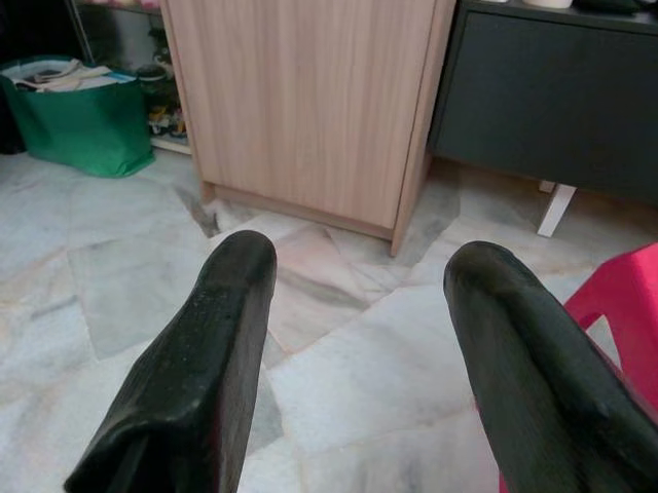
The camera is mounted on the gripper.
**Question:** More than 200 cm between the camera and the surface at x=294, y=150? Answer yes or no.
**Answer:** no

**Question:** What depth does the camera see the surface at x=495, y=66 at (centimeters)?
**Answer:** roughly 86.8 cm

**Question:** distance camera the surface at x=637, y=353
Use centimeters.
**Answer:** roughly 38.9 cm

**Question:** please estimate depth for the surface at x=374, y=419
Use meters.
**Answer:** roughly 0.756 m

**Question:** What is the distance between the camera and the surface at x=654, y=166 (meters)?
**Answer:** roughly 0.881 m

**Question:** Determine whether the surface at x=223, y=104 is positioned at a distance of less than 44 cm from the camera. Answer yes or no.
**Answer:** no

